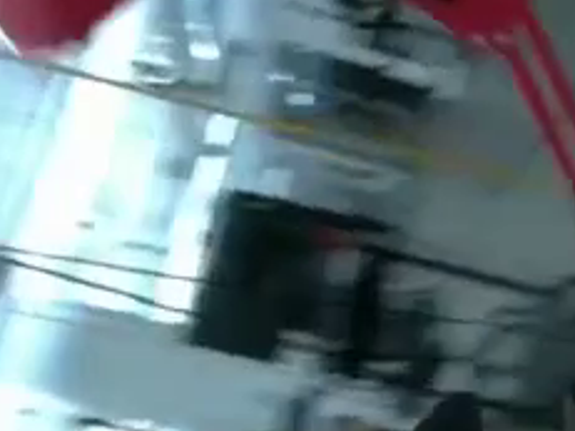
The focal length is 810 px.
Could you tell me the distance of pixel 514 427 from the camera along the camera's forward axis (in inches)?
116.12

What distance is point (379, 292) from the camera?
2887 mm

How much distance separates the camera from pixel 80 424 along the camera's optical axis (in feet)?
11.813

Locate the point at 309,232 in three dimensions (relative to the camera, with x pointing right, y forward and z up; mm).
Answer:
(87, 2828, -63)

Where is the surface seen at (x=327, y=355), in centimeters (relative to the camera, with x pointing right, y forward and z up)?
(14.5, 283.2, -49.0)

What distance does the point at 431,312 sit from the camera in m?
3.462

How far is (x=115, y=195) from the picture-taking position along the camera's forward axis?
3918mm

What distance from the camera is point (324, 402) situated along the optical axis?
305.9cm

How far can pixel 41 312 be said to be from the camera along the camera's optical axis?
12.104ft

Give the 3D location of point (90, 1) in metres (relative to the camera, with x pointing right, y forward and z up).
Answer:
(-0.102, 0.470, 0.114)

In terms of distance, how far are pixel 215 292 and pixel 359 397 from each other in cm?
70.4

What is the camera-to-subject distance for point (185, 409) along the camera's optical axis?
3562 mm

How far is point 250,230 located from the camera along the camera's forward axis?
2.832 meters
